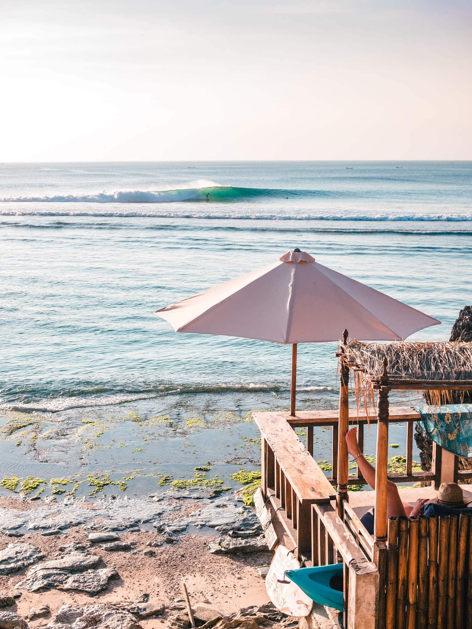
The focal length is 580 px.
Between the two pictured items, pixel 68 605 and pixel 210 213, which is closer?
pixel 68 605

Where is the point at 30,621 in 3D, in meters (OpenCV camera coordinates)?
(-1.59, 2.38, 4.52)

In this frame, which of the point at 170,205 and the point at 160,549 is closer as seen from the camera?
the point at 160,549

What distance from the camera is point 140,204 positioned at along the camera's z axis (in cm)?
5384

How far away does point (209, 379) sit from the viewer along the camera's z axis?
1103 cm

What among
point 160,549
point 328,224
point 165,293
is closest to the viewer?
point 160,549

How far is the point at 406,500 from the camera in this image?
5.24m

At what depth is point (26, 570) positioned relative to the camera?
530cm

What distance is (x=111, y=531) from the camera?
19.6ft

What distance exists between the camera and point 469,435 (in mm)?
3713

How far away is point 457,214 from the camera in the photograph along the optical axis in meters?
42.7

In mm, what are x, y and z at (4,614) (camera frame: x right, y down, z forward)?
(-1795, 2324, 4508)

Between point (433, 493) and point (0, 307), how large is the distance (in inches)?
571

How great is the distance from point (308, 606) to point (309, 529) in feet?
2.00

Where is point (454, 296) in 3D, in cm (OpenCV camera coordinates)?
(655, -53, 1747)

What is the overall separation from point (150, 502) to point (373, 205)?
5022 centimetres

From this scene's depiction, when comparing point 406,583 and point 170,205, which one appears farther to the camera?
point 170,205

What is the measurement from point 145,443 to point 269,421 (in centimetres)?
331

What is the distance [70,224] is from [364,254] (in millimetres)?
20409

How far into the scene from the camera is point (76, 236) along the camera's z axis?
3272 centimetres

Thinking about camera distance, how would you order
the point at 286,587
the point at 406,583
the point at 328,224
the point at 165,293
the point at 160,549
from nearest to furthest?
the point at 406,583
the point at 286,587
the point at 160,549
the point at 165,293
the point at 328,224

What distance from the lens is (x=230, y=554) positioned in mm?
5645

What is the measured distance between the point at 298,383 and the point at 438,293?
29.6ft
